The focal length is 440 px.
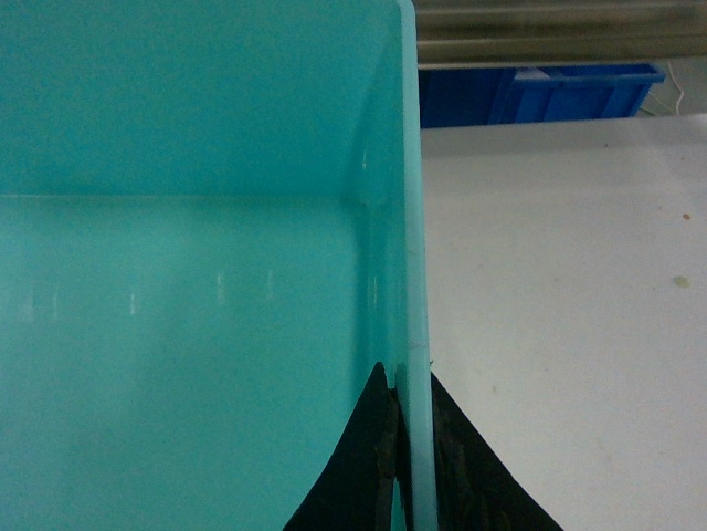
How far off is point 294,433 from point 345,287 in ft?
0.21

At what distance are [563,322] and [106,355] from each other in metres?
0.25

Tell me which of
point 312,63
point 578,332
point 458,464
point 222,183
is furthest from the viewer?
point 578,332

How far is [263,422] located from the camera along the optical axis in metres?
0.17

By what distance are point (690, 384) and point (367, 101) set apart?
0.24m

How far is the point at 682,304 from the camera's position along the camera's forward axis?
285 mm

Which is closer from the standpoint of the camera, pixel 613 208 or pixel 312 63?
pixel 312 63

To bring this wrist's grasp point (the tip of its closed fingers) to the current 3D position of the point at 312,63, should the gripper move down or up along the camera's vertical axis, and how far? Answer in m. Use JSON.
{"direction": "up", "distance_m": 0.093}

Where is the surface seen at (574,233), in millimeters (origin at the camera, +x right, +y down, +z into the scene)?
(146, -28, 313)

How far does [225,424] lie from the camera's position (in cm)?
17.2

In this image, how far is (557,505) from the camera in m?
0.22

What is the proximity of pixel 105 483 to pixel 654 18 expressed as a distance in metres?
0.39

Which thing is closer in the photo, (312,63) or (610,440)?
(312,63)

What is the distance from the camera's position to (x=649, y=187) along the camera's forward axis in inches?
13.42

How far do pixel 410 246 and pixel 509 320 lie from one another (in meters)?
0.20

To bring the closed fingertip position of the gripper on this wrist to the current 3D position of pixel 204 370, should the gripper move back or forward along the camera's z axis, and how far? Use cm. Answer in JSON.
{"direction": "forward", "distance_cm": 8.0}

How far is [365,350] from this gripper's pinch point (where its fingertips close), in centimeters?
8.3

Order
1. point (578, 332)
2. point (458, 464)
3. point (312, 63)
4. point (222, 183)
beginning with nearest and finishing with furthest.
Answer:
point (458, 464) → point (312, 63) → point (222, 183) → point (578, 332)

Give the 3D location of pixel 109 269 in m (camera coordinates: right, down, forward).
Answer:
(-0.116, -0.002, 0.199)

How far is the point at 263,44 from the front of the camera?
0.466 feet

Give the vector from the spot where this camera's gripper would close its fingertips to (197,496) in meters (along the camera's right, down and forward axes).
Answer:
(-0.071, 0.059, 0.061)

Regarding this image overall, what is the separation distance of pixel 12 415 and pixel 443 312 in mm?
215

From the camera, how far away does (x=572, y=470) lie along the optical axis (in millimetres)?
226

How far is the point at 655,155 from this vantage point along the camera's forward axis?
361 millimetres

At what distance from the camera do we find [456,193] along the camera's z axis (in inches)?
12.97

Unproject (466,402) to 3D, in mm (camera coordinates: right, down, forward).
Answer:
(55, 70, 244)
